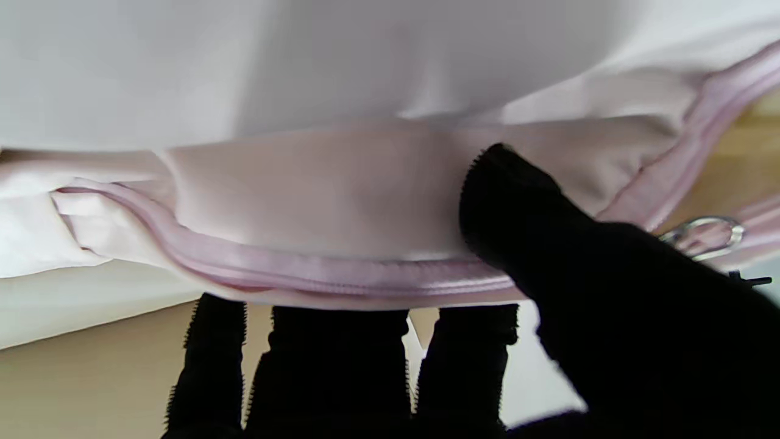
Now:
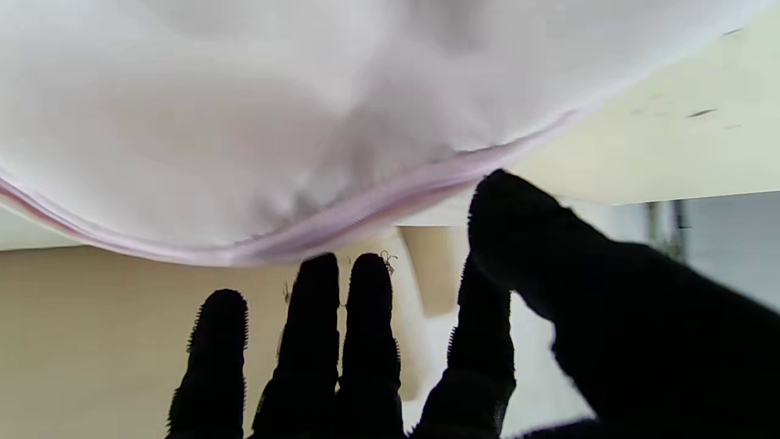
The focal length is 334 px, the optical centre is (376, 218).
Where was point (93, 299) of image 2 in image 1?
[60, 392]
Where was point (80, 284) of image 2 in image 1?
[45, 379]
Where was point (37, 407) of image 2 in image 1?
out of view
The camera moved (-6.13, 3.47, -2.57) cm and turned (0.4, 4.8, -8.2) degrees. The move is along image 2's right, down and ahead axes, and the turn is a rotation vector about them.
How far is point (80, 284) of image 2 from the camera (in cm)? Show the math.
Same point in image 1: (45, 379)
Lens distortion: too large to triangulate
Estimated depth ≈ 24.8 cm
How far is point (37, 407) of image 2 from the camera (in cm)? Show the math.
Same point in image 1: out of view, so can't triangulate
Estimated depth ≈ 22.3 cm
